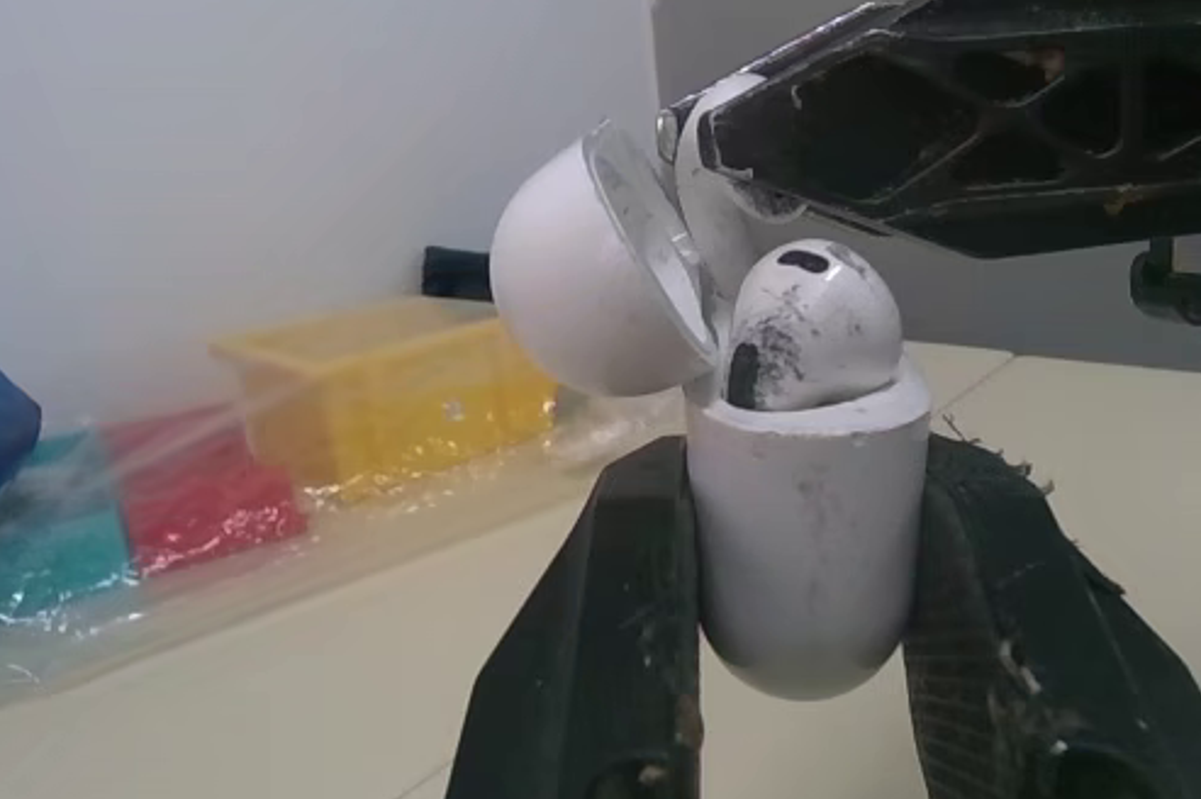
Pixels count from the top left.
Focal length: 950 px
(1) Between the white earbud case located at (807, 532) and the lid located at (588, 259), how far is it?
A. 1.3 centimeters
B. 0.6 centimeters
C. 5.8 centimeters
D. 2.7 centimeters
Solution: D
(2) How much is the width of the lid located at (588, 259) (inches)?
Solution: 0.7 inches.
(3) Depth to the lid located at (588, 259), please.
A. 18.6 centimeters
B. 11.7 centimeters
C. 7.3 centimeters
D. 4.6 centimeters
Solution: C
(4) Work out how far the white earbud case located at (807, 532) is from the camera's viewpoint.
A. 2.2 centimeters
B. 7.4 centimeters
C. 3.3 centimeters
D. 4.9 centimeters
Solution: B
